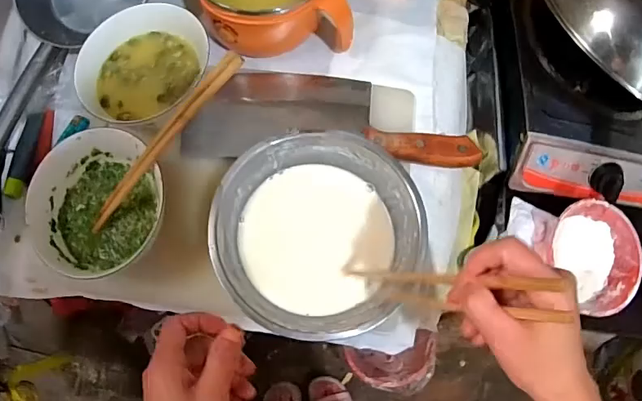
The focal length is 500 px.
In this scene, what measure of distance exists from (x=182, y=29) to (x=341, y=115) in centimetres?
18.8

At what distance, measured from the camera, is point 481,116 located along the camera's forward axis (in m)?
0.665

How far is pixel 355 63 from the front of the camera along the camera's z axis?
546 millimetres

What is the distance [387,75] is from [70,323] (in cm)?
109.3

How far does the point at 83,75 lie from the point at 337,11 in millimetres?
262

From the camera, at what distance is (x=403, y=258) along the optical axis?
442 millimetres

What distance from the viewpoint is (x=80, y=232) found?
0.442m

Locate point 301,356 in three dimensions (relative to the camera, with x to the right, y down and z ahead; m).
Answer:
(-0.053, 0.395, 1.234)

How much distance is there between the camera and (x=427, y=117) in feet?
1.745

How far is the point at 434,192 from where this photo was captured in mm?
516

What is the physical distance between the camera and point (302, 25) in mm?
502

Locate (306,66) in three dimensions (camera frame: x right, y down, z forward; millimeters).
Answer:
(-17, -147, 539)

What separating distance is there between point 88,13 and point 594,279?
74.2cm

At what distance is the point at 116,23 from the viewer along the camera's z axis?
45.9cm

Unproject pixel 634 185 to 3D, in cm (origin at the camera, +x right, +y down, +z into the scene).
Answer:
(43.5, -3.1, 60.3)

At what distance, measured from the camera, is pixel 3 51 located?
490 mm
